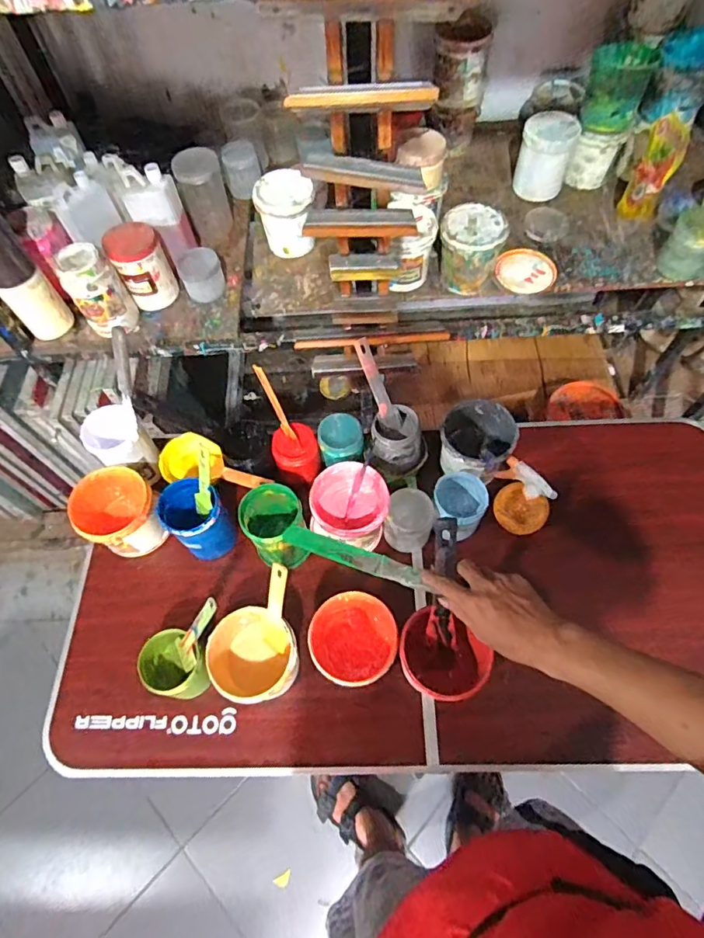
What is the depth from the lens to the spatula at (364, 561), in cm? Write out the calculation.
Edges: (284, 533), (423, 581)
Physical span parallel to the image plane: about 20.5 cm
Apparent span = sqrt((423 - 284)^2 + (581 - 533)^2) = 147 px
Focal length: about 500 px
Distance = focal length * physical span / apparent span = 500 * 20.5 / 147 = 69.7 cm
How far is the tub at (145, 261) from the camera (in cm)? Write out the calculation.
Edges: (119, 225), (169, 307)
Physical span parallel to the image plane: about 20.0 cm
Apparent span = sqrt((169 - 119)^2 + (307 - 225)^2) = 96 px
Distance = focal length * physical span / apparent span = 500 * 20.0 / 96 = 104.2 cm
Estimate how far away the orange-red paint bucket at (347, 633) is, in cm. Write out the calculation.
Edges: (354, 591), (354, 688)
Physical span parallel to the image plane: about 15.0 cm
Apparent span = 688 - 591 = 97 px
Distance = focal length * physical span / apparent span = 500 * 15.0 / 97 = 77.3 cm
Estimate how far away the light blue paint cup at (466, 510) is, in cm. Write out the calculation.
Edges: (461, 472), (461, 541)
Physical span parallel to the image plane: about 12.1 cm
Apparent span = 541 - 472 = 69 px
Distance = focal length * physical span / apparent span = 500 * 12.1 / 69 = 87.7 cm
